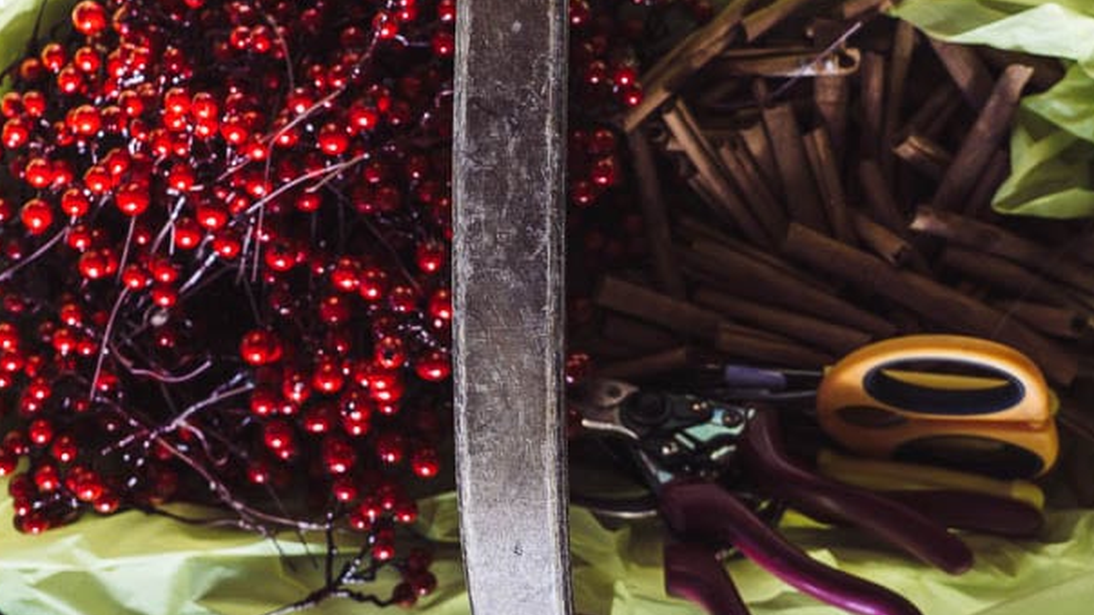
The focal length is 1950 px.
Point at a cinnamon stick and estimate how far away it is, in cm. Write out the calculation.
Pixel: (924, 300)
Opposite edges: (786, 238), (1076, 369)
Span in pixels = √((1076 − 786)² + (369 − 238)²) = 318 px
Real span ≈ 11.1 cm
Depth = focal length × real span / span in pixels = 1950 × 11.1 / 318 = 68.1 cm
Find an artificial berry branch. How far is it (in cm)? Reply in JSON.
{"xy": [249, 209], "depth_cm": 60.5}
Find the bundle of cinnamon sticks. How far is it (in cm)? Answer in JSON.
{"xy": [848, 204], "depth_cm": 69.6}
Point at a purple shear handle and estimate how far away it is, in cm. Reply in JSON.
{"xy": [782, 557], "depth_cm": 59.7}
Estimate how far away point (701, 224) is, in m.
0.70
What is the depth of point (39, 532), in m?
0.66
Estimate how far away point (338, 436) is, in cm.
62.6
